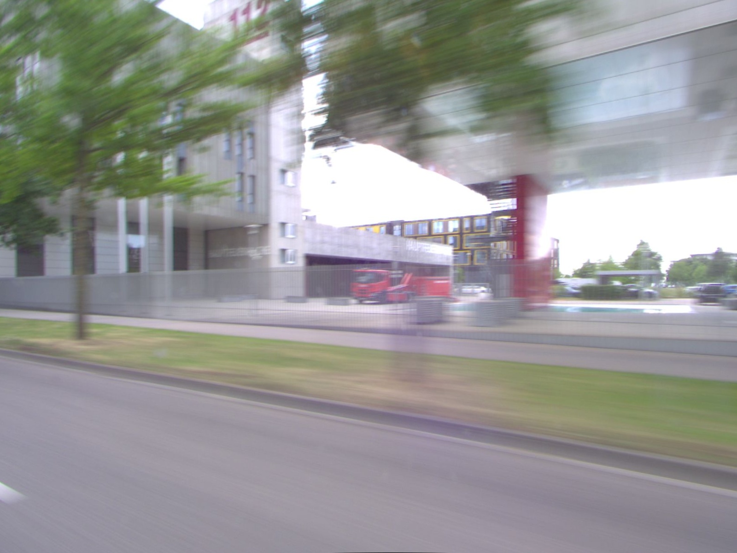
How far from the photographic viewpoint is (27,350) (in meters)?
10.8

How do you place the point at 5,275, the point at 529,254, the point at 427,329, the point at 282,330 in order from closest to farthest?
the point at 427,329 < the point at 282,330 < the point at 529,254 < the point at 5,275

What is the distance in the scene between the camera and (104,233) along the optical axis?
40.5 meters

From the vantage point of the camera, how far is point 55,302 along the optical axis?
28430 mm

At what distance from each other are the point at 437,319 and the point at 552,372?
8.14m

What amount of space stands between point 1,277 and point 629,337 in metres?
39.2

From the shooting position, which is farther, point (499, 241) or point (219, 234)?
point (219, 234)

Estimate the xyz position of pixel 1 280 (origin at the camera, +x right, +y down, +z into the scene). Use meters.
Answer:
(-25.97, 0.33, 33.21)

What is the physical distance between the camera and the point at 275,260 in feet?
145

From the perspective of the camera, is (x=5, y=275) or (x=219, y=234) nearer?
(x=5, y=275)

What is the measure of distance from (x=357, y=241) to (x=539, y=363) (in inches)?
1836

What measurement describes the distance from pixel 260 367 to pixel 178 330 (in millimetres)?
9268

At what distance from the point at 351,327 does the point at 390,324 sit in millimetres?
1648

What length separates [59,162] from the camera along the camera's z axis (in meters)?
12.2

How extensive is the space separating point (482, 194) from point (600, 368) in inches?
826

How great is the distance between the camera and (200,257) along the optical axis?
4821cm

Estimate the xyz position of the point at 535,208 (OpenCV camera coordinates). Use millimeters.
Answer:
(9151, -3534, 24375)

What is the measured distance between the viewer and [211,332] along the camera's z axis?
15862 mm

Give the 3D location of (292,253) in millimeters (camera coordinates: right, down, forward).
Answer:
(-7669, -2272, 46289)

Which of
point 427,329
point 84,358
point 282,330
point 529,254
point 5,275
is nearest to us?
point 84,358

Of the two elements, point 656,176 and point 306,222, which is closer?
point 656,176

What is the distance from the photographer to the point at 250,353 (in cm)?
1045

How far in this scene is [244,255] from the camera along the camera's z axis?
46018 mm
